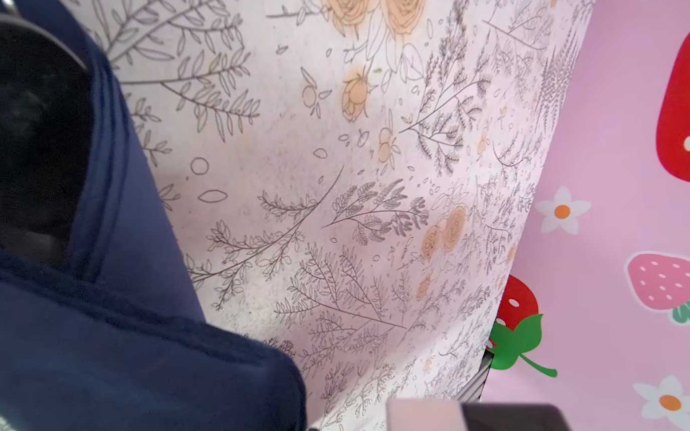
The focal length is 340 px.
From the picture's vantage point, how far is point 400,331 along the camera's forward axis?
0.896 ft

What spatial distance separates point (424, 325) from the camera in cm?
31.1

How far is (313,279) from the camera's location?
174 mm

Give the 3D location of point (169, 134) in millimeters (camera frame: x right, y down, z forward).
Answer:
(-56, -24, 102)

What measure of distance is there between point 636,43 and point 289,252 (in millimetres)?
531

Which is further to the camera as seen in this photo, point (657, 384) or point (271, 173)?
point (657, 384)

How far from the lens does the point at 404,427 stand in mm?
87

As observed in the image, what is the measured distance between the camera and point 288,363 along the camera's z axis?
83 millimetres

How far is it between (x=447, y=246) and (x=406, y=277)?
0.066 metres

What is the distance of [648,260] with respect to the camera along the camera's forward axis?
0.469 metres

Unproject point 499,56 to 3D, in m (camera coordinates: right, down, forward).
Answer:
(0.112, -0.108, 0.280)

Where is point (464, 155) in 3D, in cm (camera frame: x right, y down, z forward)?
(9.1, -4.1, 28.1)

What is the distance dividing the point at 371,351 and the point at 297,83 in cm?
18.3

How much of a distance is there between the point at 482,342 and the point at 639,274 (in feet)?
0.666

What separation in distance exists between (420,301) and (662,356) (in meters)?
0.384

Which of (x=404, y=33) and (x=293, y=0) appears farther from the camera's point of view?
(x=404, y=33)

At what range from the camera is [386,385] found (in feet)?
0.927

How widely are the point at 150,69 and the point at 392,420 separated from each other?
115mm

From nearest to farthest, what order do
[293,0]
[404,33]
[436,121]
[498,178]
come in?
1. [293,0]
2. [404,33]
3. [436,121]
4. [498,178]

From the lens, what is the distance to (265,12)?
4.74 inches

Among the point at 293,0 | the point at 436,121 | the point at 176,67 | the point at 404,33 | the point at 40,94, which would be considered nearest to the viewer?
the point at 40,94

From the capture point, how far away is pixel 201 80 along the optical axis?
10.7 cm
